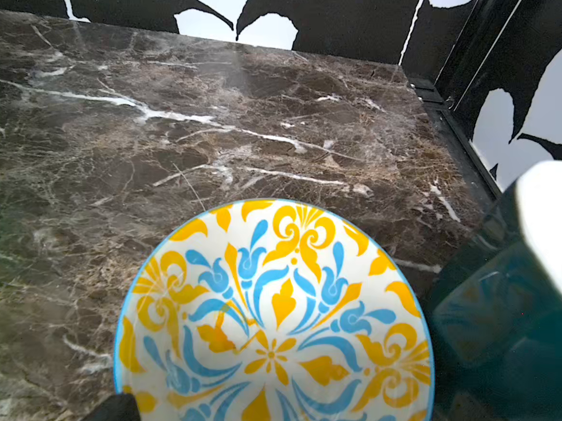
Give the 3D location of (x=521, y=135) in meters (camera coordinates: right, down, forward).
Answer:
(0.266, -0.077, 0.351)

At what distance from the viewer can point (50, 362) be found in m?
0.15

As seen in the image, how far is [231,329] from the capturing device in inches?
6.54

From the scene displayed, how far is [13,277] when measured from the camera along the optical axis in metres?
0.18

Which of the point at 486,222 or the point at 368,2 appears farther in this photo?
the point at 368,2

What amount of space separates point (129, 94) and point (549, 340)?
1.055 ft

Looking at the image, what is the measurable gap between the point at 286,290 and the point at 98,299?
10.2cm

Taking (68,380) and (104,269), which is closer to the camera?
(68,380)

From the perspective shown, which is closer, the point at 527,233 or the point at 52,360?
the point at 527,233

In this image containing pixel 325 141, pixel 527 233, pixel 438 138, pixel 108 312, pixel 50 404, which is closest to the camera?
pixel 527 233

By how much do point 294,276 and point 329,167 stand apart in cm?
12.2

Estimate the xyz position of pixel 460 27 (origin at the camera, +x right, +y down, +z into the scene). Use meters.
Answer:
(0.225, -0.213, 0.404)

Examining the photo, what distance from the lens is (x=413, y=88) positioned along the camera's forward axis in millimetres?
387

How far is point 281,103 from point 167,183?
0.472ft

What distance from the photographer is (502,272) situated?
0.327ft

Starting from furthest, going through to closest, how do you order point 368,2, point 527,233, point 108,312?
point 368,2 > point 108,312 > point 527,233

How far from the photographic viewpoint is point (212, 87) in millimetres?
321

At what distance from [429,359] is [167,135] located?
236 millimetres

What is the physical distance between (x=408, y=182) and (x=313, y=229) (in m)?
0.15

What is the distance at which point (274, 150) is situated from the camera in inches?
10.90

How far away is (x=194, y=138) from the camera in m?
0.27

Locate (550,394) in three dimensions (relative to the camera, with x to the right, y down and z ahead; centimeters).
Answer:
(8.3, 5.3, 9.5)

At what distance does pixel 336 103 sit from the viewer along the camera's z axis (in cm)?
33.9
